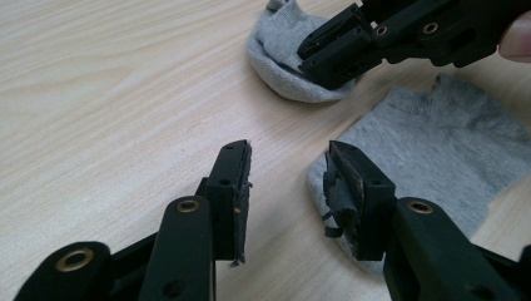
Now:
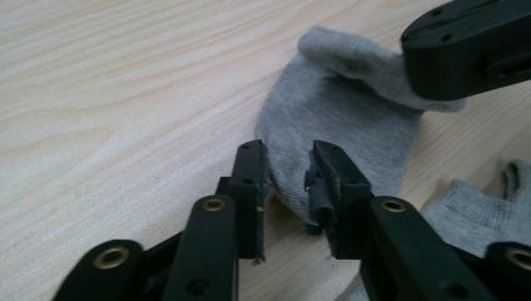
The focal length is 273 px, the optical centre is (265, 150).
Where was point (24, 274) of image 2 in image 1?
[79, 157]
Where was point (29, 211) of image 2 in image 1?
[77, 120]
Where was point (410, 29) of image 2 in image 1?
moved
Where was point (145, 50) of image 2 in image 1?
[151, 16]
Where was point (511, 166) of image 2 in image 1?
[438, 79]
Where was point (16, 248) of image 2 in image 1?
[71, 142]
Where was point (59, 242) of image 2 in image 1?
[101, 138]
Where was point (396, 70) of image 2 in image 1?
moved
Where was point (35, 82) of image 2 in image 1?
[69, 39]
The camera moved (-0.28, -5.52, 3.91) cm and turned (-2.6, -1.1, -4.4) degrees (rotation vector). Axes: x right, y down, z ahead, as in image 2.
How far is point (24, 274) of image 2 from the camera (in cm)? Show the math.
In image 1: (79, 157)
Lens distortion: small
Without the rotation = (79, 157) rotated by (2.6, 1.1, 4.4) degrees = (87, 131)
Disparity in y = 131 − 274 = -143 px
Pixels from centre = 131 − 150 = -19 px
Depth = (focal length × move down − pixels from centre × move ahead) ÷ disparity = (273 × (-5.52) − (-19) × 3.91) ÷ (-143) = (-1506.96 − (-74.29)) ÷ (-143) = -1432.67 ÷ (-143) = 10.0 cm
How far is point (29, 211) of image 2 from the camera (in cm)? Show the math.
In image 1: (77, 120)
Lens distortion: small
Without the rotation = (77, 120) rotated by (2.6, 1.1, 4.4) degrees = (87, 94)
Disparity in y = 94 − 211 = -117 px
Pixels from centre = 94 − 150 = -56 px
Depth = (focal length × move down − pixels from centre × move ahead) ÷ disparity = (273 × (-5.52) − (-56) × 3.91) ÷ (-117) = (-1506.96 − (-218.96)) ÷ (-117) = -1288 ÷ (-117) = 11.0 cm
